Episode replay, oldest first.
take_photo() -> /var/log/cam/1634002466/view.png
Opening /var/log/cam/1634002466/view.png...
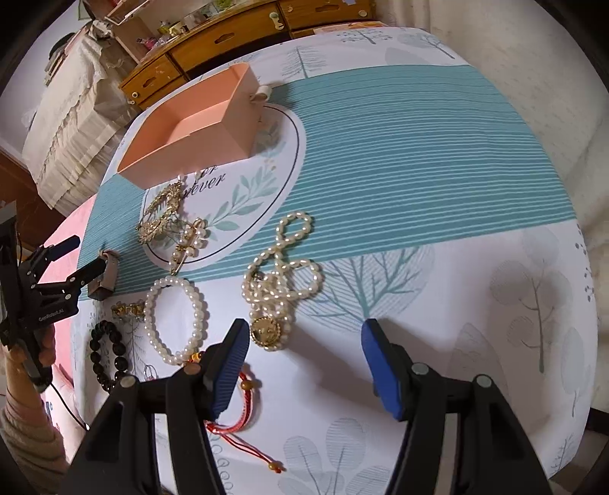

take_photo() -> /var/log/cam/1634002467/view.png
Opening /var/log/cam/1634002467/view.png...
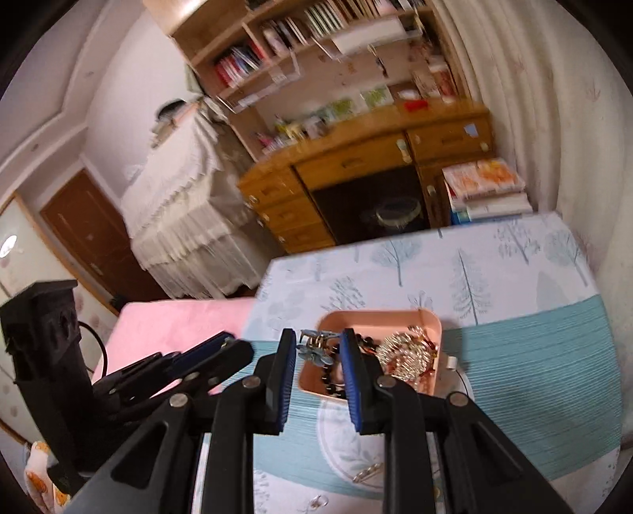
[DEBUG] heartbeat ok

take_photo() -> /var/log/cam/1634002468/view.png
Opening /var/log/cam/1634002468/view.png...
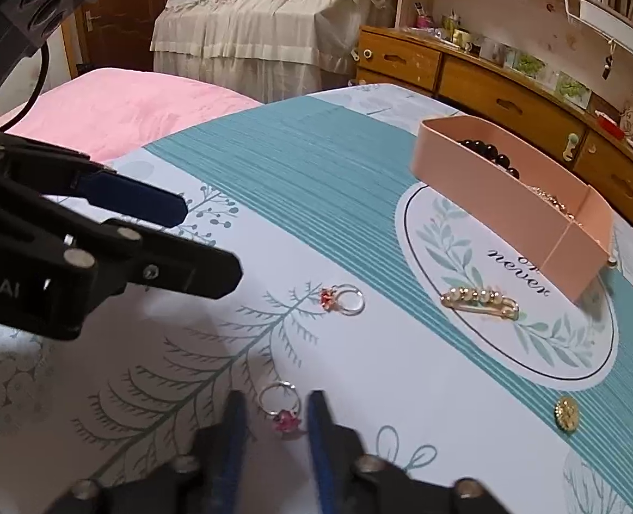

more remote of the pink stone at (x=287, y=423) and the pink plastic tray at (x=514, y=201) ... the pink plastic tray
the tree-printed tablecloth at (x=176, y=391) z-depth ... 12.1 cm
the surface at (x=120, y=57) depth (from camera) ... 229.1 cm
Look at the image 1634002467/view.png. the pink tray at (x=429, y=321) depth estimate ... 28.8 cm
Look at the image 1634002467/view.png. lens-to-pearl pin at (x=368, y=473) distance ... 21.2 cm
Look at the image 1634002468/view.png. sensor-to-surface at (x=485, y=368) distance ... 14.5 cm
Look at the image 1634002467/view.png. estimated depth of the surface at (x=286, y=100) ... 118.9 cm
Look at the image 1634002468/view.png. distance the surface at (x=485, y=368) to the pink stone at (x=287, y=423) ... 10.1 cm
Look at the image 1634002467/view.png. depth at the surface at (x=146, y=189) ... 142.5 cm
